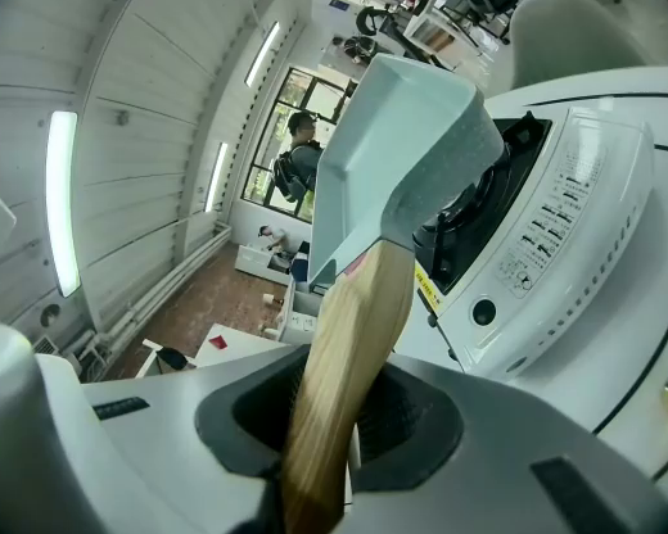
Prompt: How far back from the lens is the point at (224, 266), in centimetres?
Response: 398.9 centimetres.

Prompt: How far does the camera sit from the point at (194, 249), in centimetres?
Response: 366.2 centimetres.

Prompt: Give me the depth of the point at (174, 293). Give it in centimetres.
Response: 268.2 centimetres.

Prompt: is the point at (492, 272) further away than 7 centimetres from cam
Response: Yes.

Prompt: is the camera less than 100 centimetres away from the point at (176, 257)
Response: No.

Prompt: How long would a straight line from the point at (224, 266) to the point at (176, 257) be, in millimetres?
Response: 1114 millimetres.

